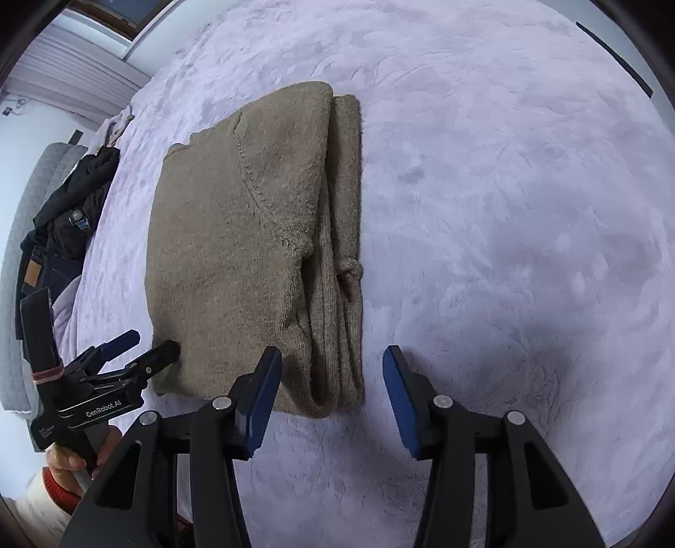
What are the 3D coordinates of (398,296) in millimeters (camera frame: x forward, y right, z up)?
(142, 38, -5)

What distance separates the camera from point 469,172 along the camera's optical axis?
0.417 ft

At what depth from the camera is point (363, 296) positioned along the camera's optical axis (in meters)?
0.153

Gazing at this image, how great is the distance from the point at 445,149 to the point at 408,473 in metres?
0.200

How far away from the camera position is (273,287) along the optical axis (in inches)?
5.72

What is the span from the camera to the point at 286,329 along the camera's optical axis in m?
0.138

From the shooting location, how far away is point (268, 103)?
179 millimetres

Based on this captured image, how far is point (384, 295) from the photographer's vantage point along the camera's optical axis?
14.7 centimetres

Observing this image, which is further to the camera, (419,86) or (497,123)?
(419,86)

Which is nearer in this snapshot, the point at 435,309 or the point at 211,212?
the point at 435,309

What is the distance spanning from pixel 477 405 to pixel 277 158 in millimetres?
196

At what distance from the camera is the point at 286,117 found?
0.167 m

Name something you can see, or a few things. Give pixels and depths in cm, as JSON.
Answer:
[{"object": "sweater", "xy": [236, 253], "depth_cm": 16.3}]

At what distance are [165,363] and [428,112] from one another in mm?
279

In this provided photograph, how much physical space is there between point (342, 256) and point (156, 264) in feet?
0.576

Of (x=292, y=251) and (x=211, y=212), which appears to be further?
(x=211, y=212)

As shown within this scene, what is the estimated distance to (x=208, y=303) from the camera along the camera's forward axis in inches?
6.76

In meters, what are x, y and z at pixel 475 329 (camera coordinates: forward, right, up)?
(0.119, 0.075, -0.022)
